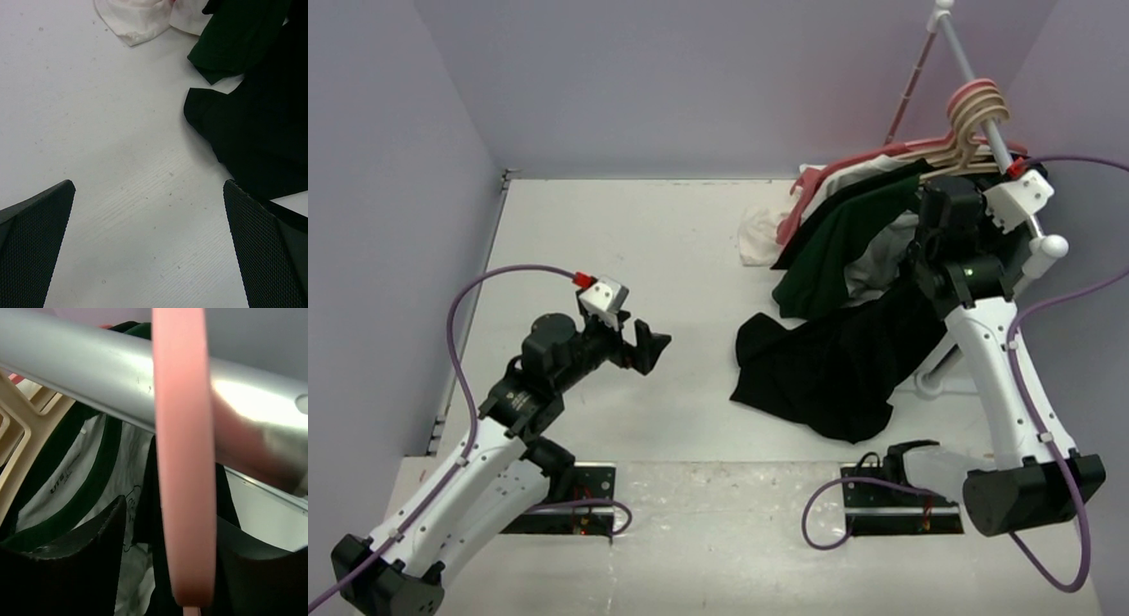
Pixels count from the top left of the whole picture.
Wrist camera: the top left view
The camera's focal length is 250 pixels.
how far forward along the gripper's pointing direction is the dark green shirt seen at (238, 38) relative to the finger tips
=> 293 millimetres.
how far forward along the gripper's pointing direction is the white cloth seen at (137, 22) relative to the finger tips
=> 400 millimetres.
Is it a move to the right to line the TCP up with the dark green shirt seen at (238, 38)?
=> Yep.
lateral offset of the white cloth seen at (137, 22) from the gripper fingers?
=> Left 30 millimetres.
